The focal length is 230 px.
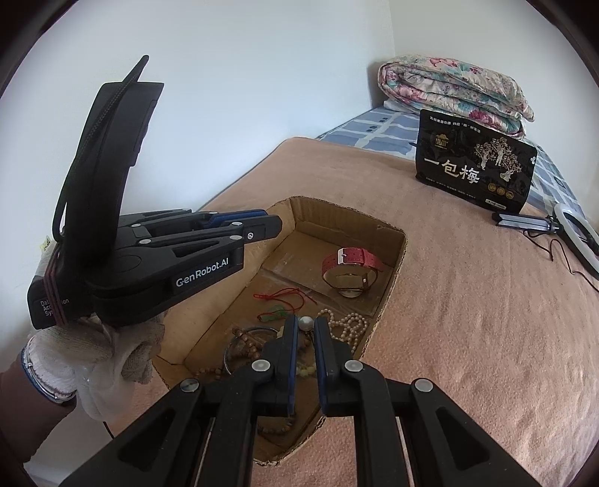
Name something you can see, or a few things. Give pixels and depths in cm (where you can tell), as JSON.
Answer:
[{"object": "red-strap watch", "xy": [352, 262], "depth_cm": 21.2}, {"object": "open cardboard box", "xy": [337, 214], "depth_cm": 27.6}, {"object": "green pendant", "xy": [274, 315], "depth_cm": 25.2}, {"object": "pearl string", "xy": [348, 326]}]

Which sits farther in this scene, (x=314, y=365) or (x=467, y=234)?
(x=467, y=234)

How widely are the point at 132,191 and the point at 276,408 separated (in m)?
0.407

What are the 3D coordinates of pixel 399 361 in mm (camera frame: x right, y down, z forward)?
(98, 101, 200)

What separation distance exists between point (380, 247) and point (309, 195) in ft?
0.616

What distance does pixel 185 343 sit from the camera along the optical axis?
22.4 cm

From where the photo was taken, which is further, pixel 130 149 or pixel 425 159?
pixel 425 159

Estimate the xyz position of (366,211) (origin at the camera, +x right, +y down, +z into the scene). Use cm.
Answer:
(10.5, -7.9, 35.6)

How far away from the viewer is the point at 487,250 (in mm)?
267

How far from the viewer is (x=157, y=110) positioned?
10.81 inches

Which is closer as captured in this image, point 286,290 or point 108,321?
point 108,321

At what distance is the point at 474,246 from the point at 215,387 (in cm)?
36.4

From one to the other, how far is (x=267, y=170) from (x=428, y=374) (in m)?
0.480

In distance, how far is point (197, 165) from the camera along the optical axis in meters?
0.397

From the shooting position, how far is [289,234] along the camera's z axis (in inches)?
12.97

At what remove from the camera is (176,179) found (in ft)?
1.222

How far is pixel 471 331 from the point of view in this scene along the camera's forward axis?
20.0 centimetres

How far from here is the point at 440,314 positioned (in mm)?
223
